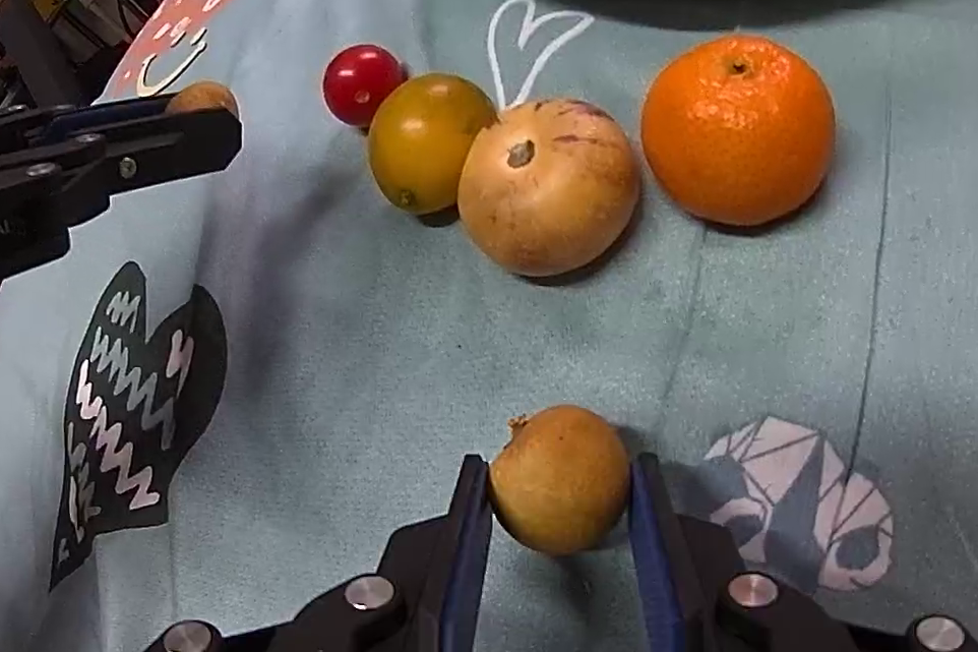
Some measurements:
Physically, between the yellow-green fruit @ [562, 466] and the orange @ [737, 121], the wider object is the orange.
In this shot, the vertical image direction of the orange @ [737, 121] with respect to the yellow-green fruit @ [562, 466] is up.
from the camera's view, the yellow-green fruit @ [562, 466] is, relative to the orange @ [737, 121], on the left.
